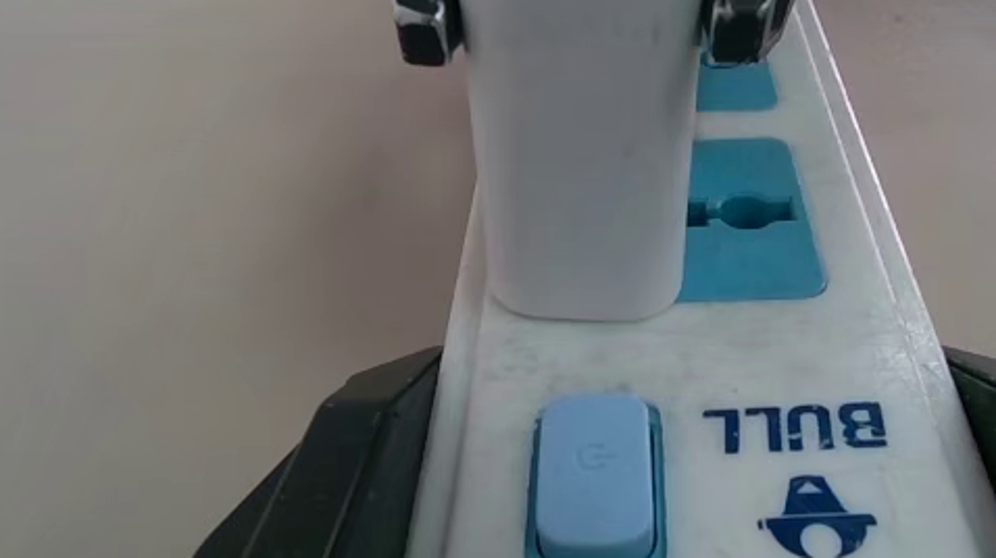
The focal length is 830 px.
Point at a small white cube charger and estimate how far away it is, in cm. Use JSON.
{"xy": [574, 86], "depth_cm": 7.5}
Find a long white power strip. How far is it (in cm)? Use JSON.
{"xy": [772, 440], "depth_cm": 8.3}
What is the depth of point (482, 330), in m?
0.097
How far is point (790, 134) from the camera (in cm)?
12.4
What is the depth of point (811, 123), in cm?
12.6
